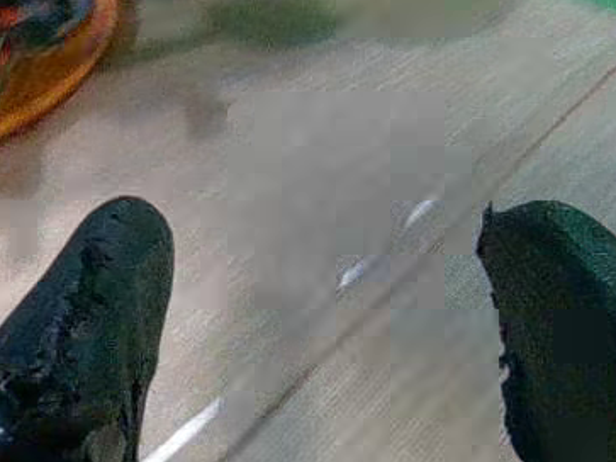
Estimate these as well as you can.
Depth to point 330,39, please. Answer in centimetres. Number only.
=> 33.0
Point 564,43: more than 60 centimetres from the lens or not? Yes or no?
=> No
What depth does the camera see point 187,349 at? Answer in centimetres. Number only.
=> 20.8
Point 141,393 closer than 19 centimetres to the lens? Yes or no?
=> Yes
